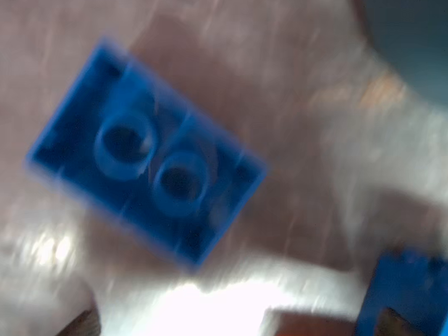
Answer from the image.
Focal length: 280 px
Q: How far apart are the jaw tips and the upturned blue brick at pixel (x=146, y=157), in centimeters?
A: About 6.1 cm.
